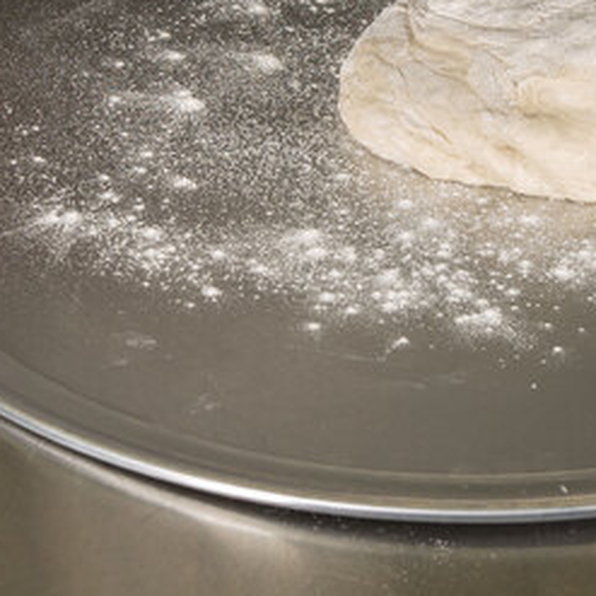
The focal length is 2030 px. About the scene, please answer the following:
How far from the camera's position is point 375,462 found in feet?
2.21

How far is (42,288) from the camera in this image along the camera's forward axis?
754mm

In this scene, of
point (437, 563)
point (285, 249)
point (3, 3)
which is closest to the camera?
point (437, 563)

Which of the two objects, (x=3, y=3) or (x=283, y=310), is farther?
(x=3, y=3)

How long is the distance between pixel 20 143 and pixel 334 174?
0.42ft

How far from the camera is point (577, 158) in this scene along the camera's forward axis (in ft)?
2.58

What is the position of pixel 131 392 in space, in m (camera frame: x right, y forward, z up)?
(-0.06, 0.71, -0.03)

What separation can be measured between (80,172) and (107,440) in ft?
0.52

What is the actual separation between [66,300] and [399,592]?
0.60 feet

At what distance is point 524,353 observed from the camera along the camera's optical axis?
72 centimetres

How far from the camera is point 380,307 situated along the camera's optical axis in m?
0.74

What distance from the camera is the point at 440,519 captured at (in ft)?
2.16

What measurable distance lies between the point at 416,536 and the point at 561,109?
23 cm

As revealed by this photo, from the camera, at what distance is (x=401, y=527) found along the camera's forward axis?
2.17 feet

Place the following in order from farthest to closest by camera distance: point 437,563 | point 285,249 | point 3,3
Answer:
point 3,3 > point 285,249 > point 437,563

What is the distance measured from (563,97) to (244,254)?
15 cm

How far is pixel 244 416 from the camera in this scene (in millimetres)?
695

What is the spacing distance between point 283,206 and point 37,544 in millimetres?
188

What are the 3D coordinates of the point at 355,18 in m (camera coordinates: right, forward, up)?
(0.03, 0.89, 0.12)

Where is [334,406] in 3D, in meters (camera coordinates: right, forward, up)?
(0.01, 0.70, -0.04)

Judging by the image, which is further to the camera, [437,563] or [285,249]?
[285,249]

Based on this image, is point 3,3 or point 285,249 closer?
point 285,249

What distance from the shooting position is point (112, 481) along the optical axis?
68 centimetres
